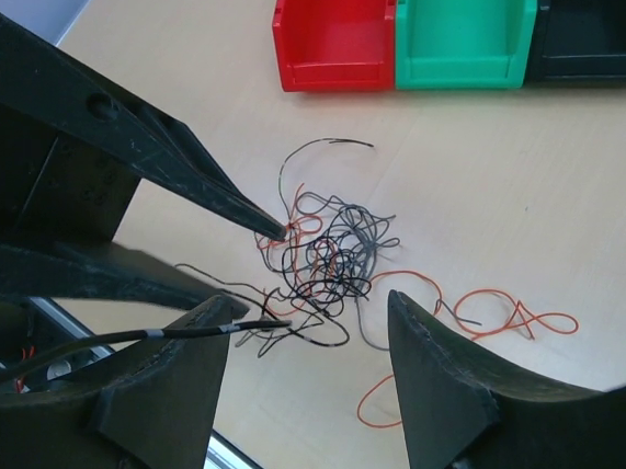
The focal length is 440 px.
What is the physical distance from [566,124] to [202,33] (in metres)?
0.434

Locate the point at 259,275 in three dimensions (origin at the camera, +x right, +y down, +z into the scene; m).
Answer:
(-0.055, 0.042, 0.444)

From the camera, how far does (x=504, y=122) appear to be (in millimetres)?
428

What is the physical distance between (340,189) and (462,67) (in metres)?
0.164

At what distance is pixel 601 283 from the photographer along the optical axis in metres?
0.368

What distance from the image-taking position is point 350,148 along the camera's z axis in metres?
0.460

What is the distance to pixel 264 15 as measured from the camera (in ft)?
1.760

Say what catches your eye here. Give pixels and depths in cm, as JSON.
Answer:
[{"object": "red bin", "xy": [334, 42], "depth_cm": 49.8}]

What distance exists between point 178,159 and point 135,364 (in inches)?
3.41

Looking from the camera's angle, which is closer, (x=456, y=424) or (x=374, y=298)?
(x=456, y=424)

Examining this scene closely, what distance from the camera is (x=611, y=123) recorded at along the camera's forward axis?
1.323 ft

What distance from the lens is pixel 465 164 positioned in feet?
1.396

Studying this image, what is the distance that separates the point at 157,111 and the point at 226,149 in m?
0.310

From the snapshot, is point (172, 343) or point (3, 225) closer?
point (172, 343)

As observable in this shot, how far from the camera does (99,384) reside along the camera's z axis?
73 mm

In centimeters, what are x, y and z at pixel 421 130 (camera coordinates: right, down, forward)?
(11.2, -10.6, 44.6)

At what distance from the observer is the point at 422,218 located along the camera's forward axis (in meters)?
0.421

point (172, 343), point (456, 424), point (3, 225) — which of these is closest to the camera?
point (456, 424)
